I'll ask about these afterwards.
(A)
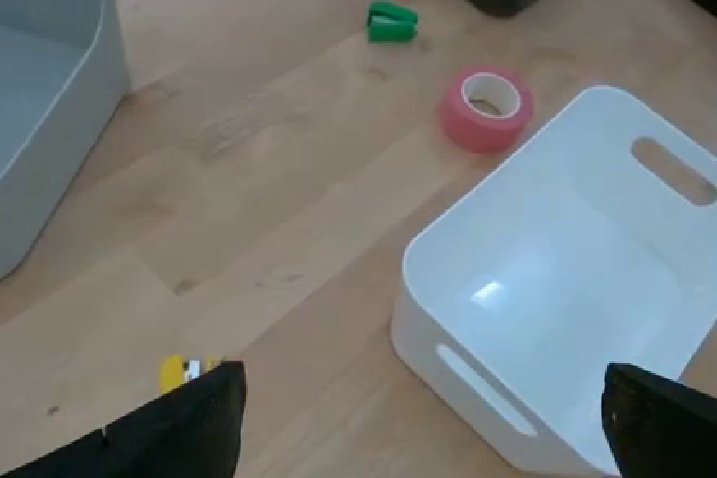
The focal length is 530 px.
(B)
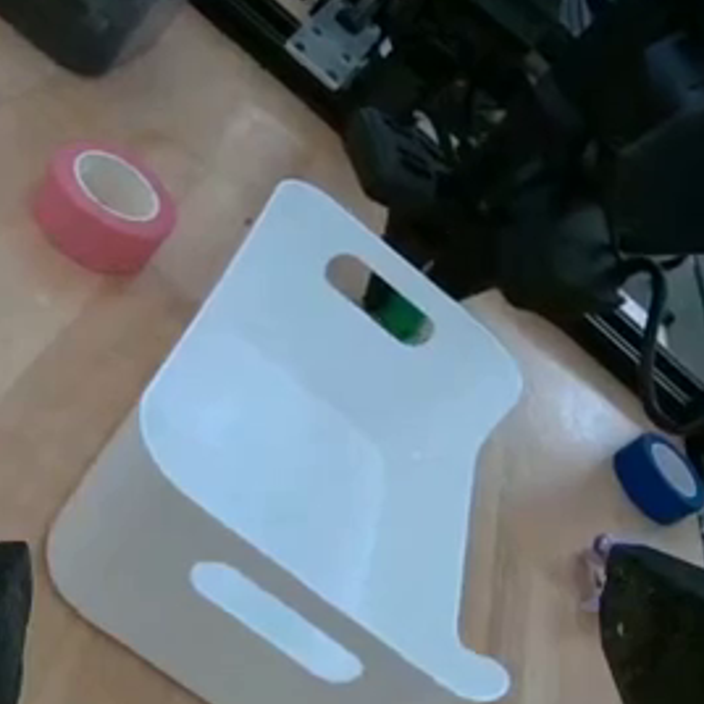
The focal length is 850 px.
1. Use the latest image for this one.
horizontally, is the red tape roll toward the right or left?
Left
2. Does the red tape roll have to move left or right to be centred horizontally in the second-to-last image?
Left
